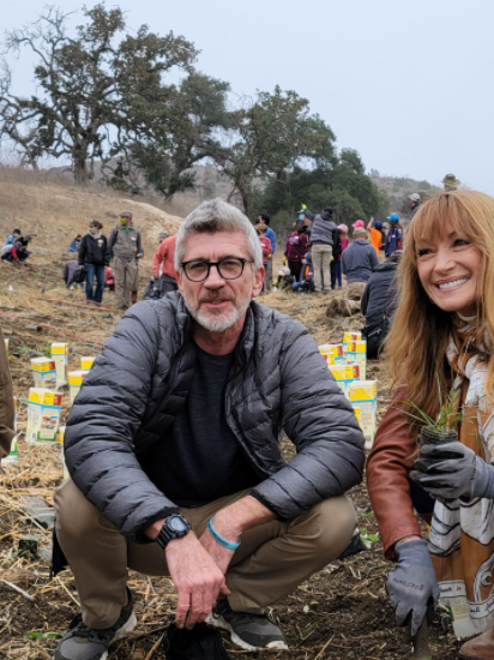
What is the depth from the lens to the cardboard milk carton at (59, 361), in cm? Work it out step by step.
Edge pixels: (59, 342), (57, 387)
Physical span across the line of sight ≈ 33.2 cm
Span in pixels = √((59 - 57)² + (387 - 342)²) = 45 px
Focal length ≈ 700 px
Depth = focal length × physical span / span in pixels = 700 × 33.2 / 45 = 516.4 cm
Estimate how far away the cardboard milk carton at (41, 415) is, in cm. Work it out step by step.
Edge pixels: (46, 388), (41, 443)
Physical span across the line of sight ≈ 30.8 cm
Span in pixels = √((46 - 41)² + (443 - 388)²) = 55 px
Depth = focal length × physical span / span in pixels = 700 × 30.8 / 55 = 392.0 cm
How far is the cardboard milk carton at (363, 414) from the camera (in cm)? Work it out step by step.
Edge pixels: (364, 380), (366, 449)
Physical span across the line of sight ≈ 37.1 cm
Span in pixels = √((366 - 364)² + (449 - 380)²) = 69 px
Depth = focal length × physical span / span in pixels = 700 × 37.1 / 69 = 376.4 cm
